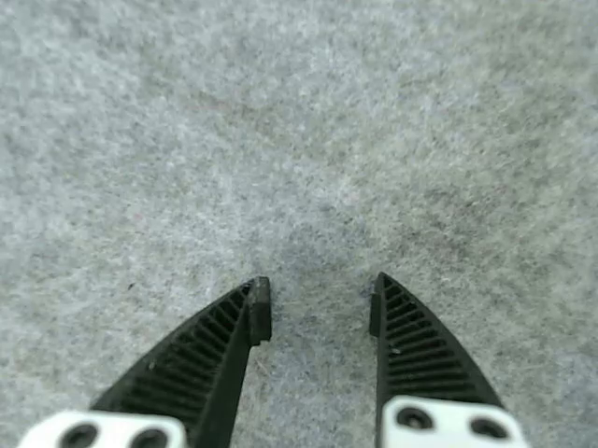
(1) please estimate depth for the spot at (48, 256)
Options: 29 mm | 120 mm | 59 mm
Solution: 120 mm
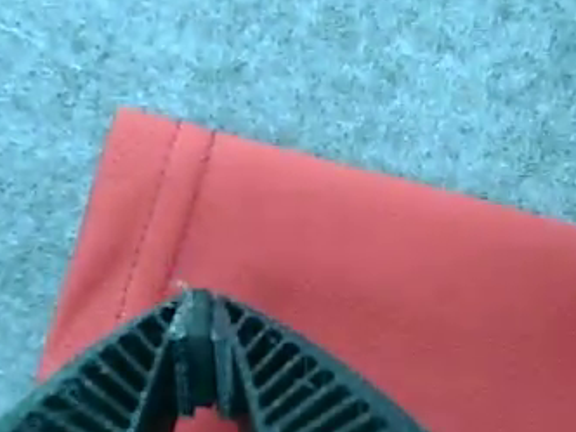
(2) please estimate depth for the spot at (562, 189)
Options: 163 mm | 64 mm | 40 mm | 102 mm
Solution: 163 mm
